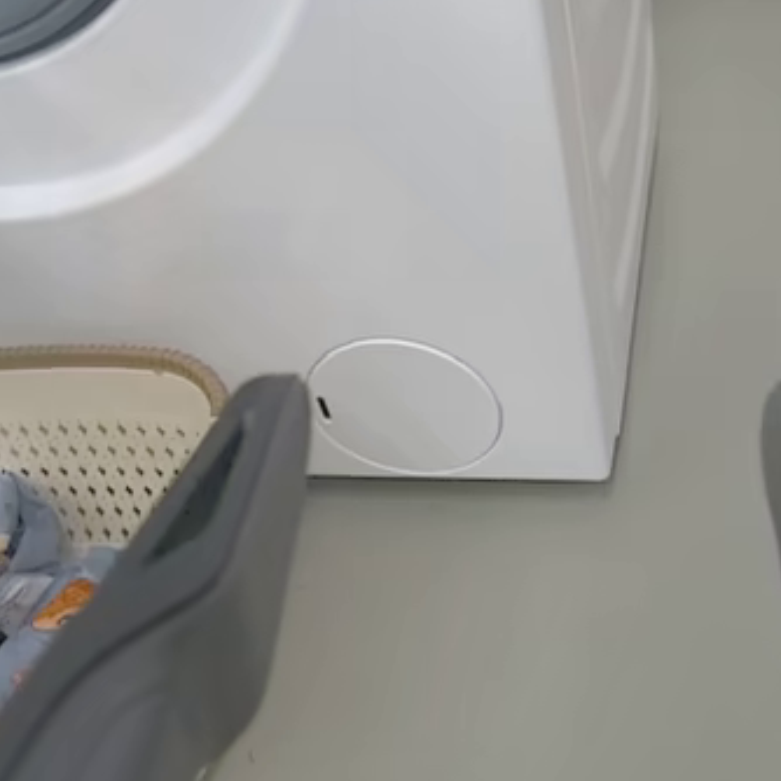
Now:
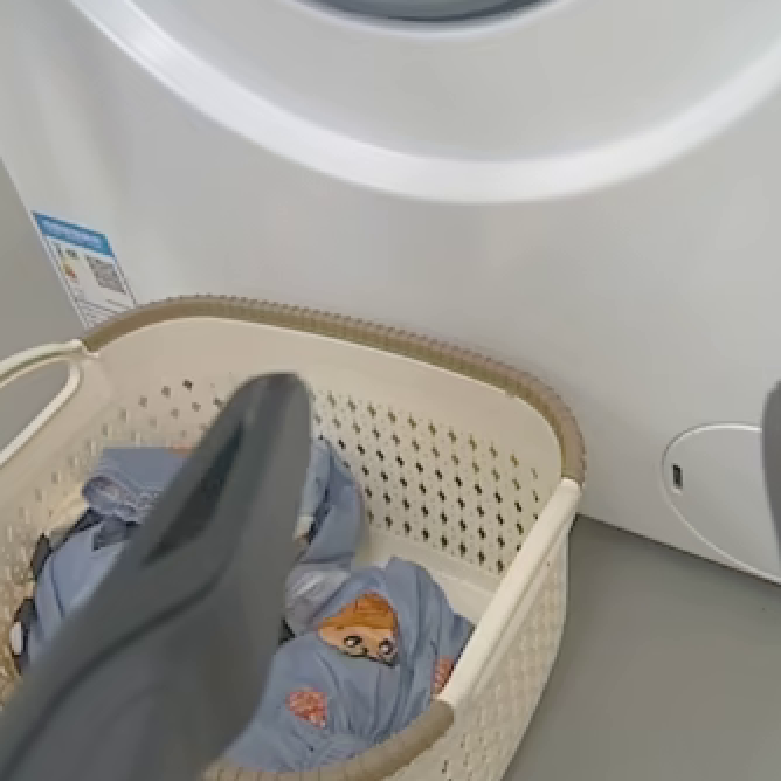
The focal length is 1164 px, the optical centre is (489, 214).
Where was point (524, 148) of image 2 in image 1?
[110, 156]
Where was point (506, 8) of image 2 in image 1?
[55, 37]
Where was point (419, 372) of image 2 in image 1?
[75, 385]
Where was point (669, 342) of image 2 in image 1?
[274, 290]
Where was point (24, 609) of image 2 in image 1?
out of view
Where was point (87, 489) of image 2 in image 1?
out of view
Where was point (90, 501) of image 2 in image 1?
out of view
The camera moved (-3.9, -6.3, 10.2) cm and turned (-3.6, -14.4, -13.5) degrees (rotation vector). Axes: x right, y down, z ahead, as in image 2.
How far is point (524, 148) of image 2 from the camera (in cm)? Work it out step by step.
Match in image 1: (110, 156)
Lens distortion: small
With the camera's turn undone = (110, 156) rotated by (3.6, 14.4, 13.5) degrees = (442, 37)
Parallax in y = 37 - 148 = -111 px
Pixels from centre = 37 - 214 = -177 px
Depth = (focal length * move down - pixels from centre * move ahead) / parallax = (1164 * (-6.3) - (-177) * 10.2) / (-111) = (-7333.2 - (-1805.4)) / (-111) = -5527.8 / (-111) = 49.8 cm
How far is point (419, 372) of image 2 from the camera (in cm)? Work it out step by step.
Match in image 1: (75, 385)
Lens distortion: small
With the camera's turn undone = (75, 385) rotated by (3.6, 14.4, 13.5) degrees = (364, 242)
Parallax in y = 242 - 372 = -130 px
Pixels from centre = 242 - 214 = 28 px
Depth = (focal length * move down - pixels from centre * move ahead) / parallax = (1164 * (-6.3) - 28 * 10.2) / (-130) = (-7333.2 - 285.6) / (-130) = -7618.8 / (-130) = 58.6 cm
